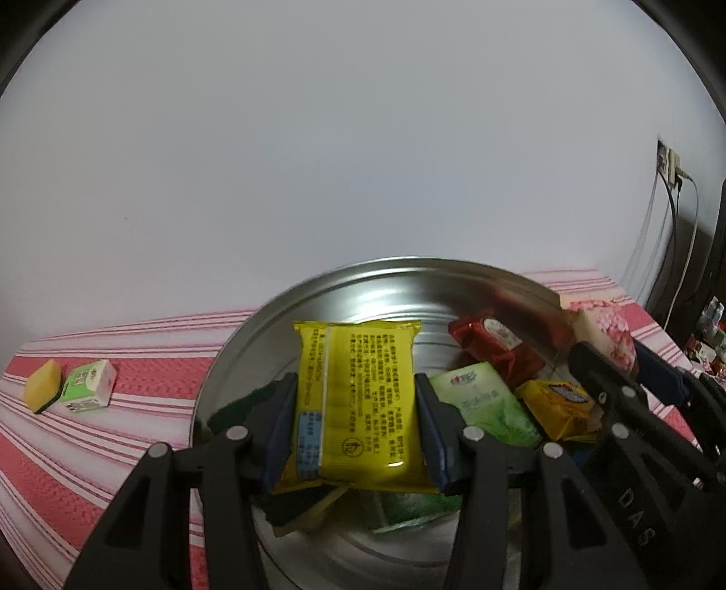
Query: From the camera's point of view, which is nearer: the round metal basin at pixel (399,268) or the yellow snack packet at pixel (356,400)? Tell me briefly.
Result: The yellow snack packet sits closer.
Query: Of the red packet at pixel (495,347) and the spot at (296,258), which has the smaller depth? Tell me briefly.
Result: Looks like the red packet at pixel (495,347).
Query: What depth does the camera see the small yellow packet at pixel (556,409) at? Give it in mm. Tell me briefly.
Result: Roughly 131 millimeters from the viewpoint.
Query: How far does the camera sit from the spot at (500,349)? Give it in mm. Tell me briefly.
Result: 181 millimeters, roughly.
